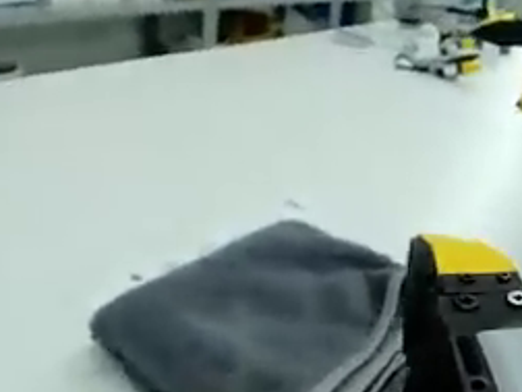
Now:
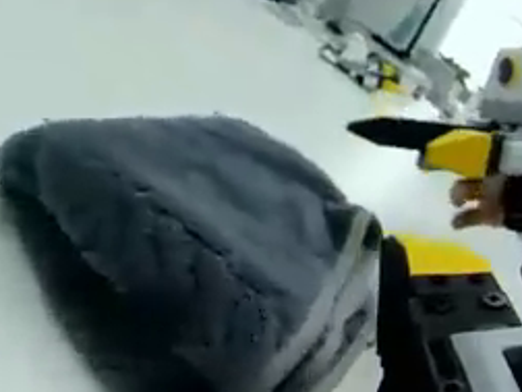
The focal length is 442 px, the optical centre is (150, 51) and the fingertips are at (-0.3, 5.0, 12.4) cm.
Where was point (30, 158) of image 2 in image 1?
[107, 328]
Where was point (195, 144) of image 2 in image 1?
[240, 270]
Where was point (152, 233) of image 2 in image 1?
[193, 364]
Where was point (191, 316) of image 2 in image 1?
out of view
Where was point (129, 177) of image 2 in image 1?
[175, 326]
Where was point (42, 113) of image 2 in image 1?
[131, 266]
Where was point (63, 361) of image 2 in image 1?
out of view
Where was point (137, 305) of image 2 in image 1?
out of view
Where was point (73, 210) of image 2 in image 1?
[139, 359]
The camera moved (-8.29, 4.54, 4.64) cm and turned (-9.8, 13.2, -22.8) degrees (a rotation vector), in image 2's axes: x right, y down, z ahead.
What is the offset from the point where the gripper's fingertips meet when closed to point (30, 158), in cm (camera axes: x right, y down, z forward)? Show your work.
Same point in image 1: (107, 328)
Lens distortion: too large to triangulate
Depth ≈ 18.0 cm
Right of the camera ≈ -5.1 cm
Down from the camera ≈ 4.6 cm
Offset = (right, down, depth) - fingertips = (-5.1, 4.6, 18.0) - (-0.3, 5.0, 12.4) = (-4.8, -0.4, 5.6) cm
Would closing now pinch that exact spot? no
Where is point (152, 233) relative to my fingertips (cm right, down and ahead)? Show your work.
Same point in image 1: (193, 364)
Lens distortion: too large to triangulate
Depth ≈ 15.0 cm
Right of the camera ≈ 0.1 cm
Down from the camera ≈ 6.6 cm
Offset = (right, down, depth) - fingertips = (0.1, 6.6, 15.0) - (-0.3, 5.0, 12.4) = (0.4, 1.6, 2.6) cm
Would closing now pinch that exact spot? no
